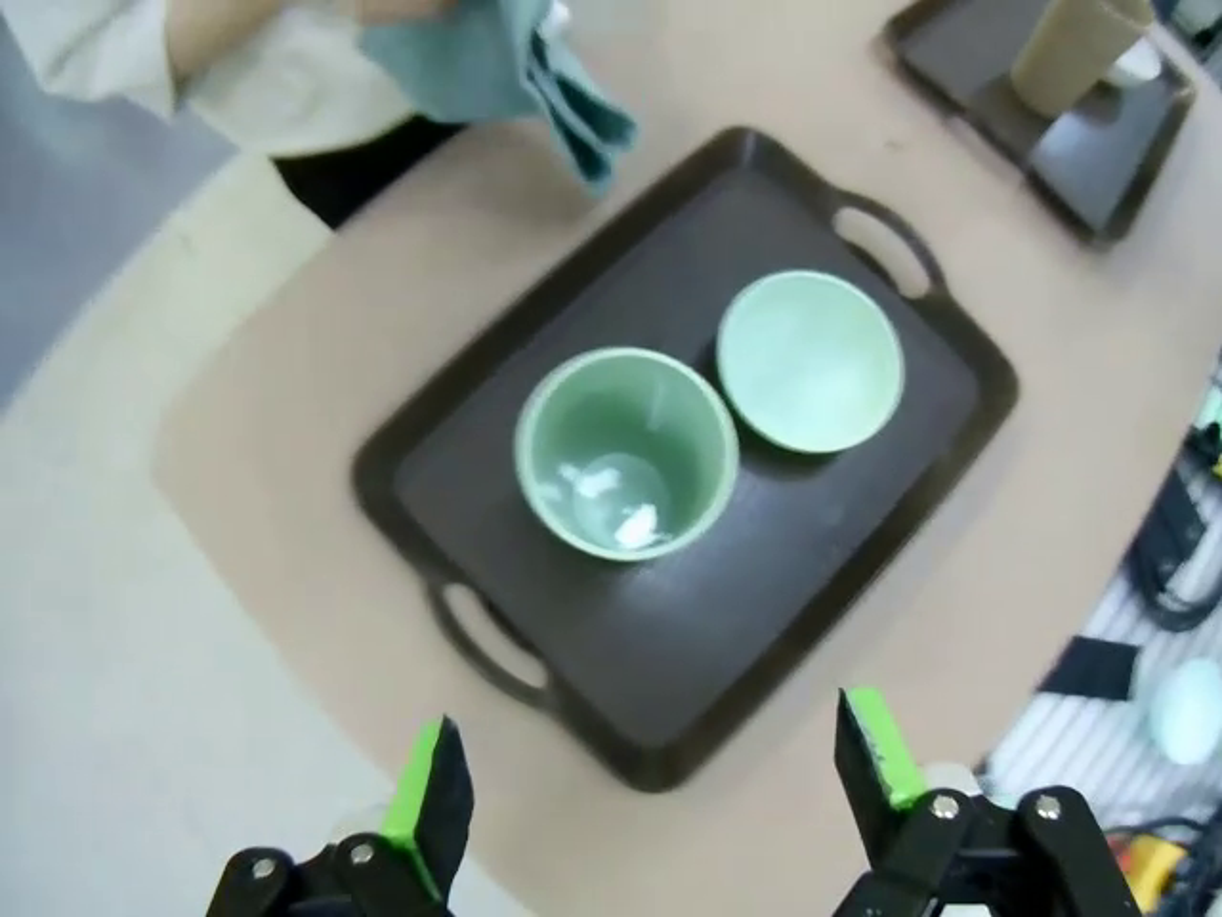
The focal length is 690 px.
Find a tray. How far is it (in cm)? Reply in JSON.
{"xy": [659, 654], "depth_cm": 42.4}
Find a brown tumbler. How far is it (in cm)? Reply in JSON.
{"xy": [1083, 37], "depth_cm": 39.5}
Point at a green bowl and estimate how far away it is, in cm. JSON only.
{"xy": [808, 348], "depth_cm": 41.3}
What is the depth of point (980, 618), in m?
0.43
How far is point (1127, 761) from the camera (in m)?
0.55
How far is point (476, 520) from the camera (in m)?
0.44
